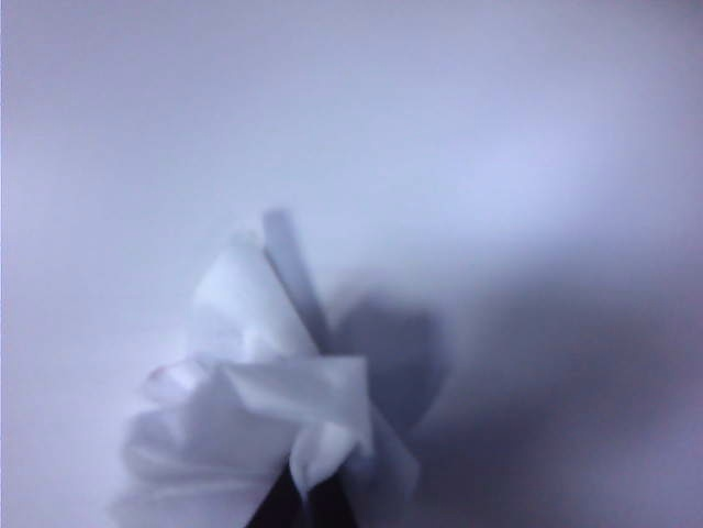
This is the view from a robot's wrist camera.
Query: Which lies at the greater depth: the point at (x=677, y=19) or the point at (x=358, y=406)?
Result: The point at (x=358, y=406).
Query: Which lies at the greater depth: the point at (x=200, y=272) or the point at (x=599, y=94)?
Result: The point at (x=200, y=272).
Query: what's the real distance the point at (x=537, y=198) to the point at (x=200, y=272)
Roughly is fine.
Result: 7 centimetres.
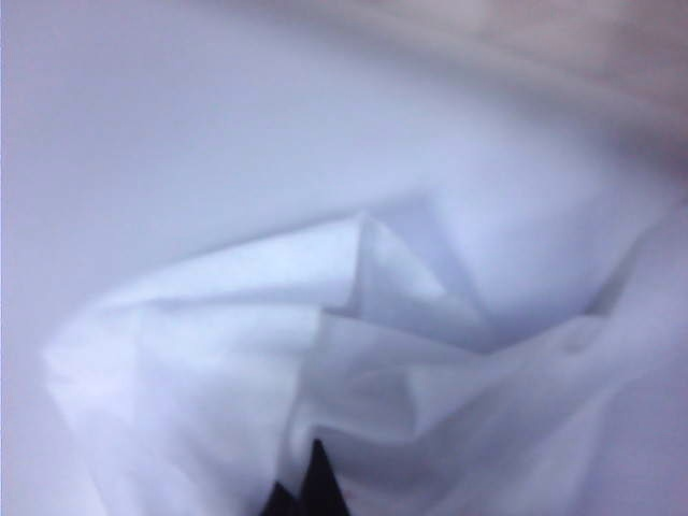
Query: Which lies at the greater depth: the point at (x=60, y=483) or the point at (x=542, y=358)?
Result: The point at (x=60, y=483).
Query: what's the real distance the point at (x=553, y=428) to the point at (x=60, y=483)
Roughly is fine.
Result: 12 centimetres.
